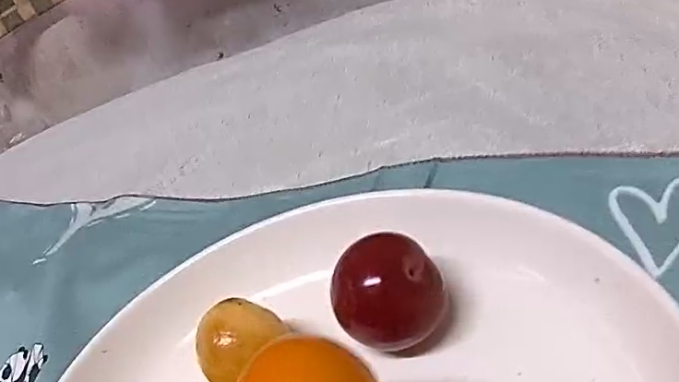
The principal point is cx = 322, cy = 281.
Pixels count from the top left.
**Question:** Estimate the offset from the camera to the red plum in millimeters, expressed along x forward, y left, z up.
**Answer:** [188, -23, -9]

